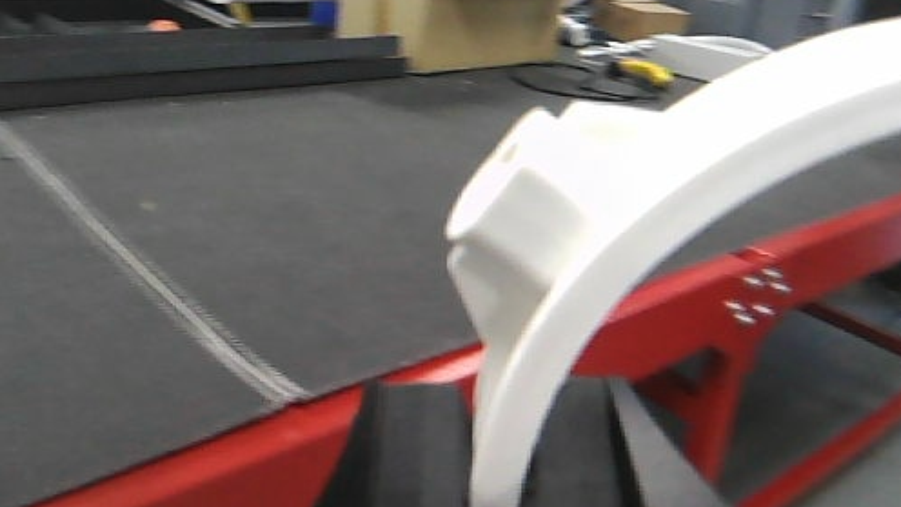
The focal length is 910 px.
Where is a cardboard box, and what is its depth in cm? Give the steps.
Location: (627, 15)
Edges: (594, 20), (684, 11)
Span in pixels = √((684 - 594)² + (20 - 11)²) = 90 px
Physical span ≈ 22.7 cm
Depth = focal length · physical span / span in pixels = 910 · 22.7 / 90 = 229.5 cm
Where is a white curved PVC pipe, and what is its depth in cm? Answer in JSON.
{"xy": [587, 195], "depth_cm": 10.1}
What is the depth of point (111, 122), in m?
1.323
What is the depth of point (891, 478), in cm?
198.4
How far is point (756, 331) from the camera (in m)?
1.064
